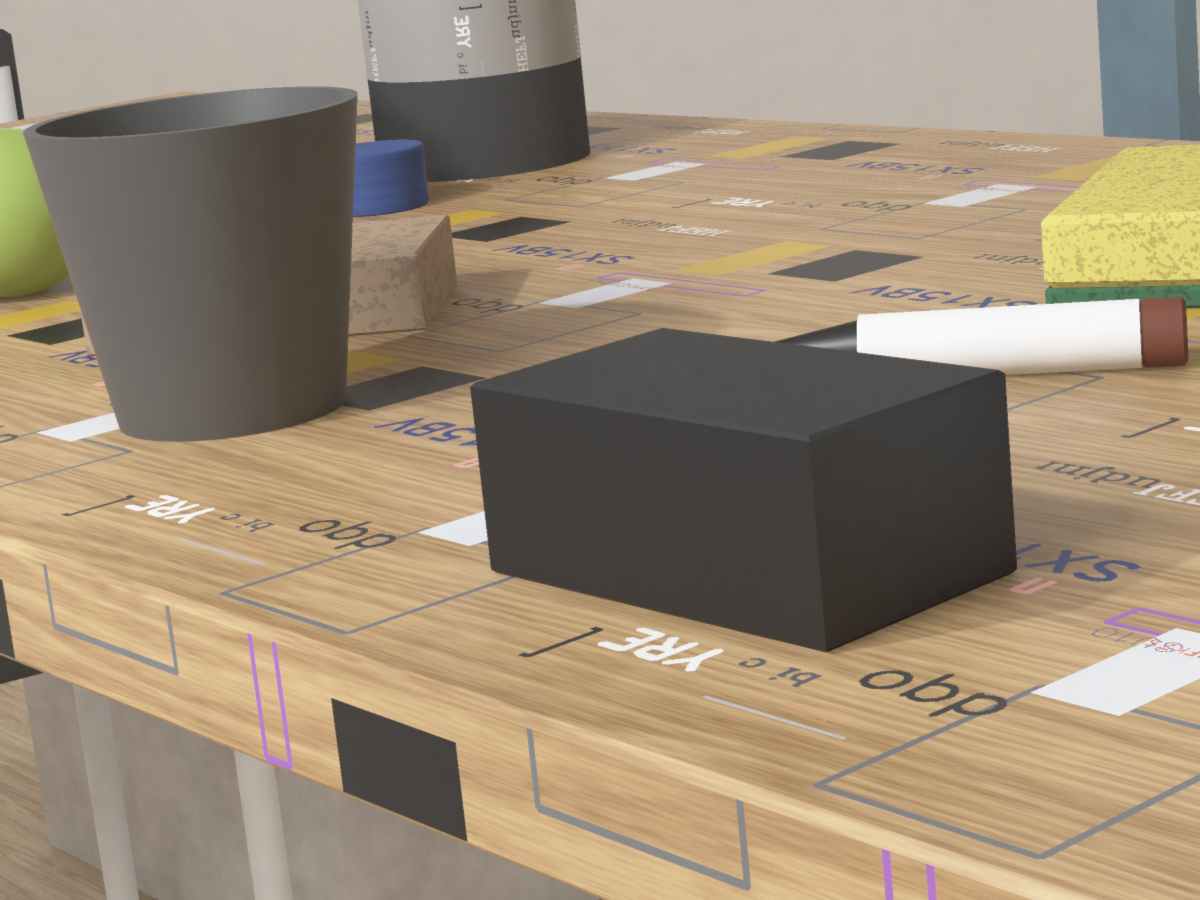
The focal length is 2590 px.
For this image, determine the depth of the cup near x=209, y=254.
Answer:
That's 62.3 centimetres.
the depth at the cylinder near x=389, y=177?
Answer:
About 96.1 centimetres.
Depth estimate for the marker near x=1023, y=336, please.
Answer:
Close to 61.5 centimetres.
